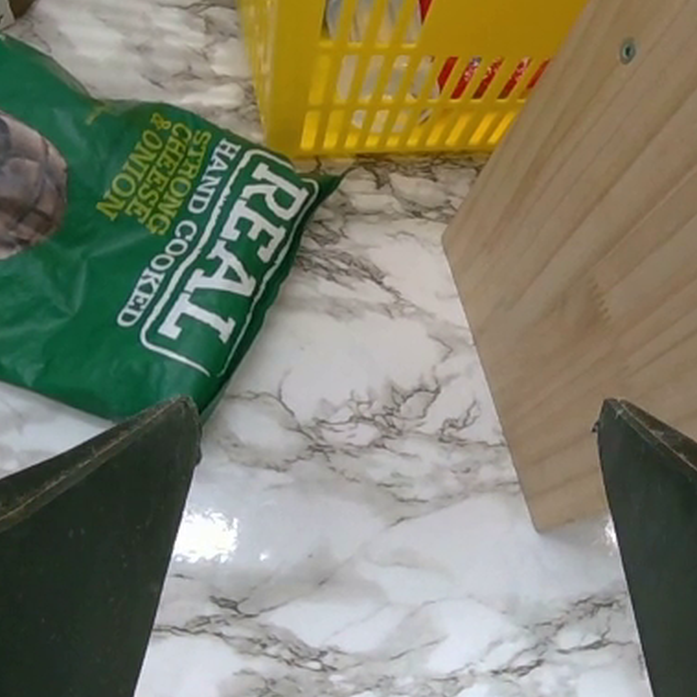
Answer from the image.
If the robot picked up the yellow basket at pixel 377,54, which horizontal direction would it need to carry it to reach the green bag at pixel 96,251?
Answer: left
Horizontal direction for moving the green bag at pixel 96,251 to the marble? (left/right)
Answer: right
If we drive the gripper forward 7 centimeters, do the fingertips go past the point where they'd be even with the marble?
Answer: yes
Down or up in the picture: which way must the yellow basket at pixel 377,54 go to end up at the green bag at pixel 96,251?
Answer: down
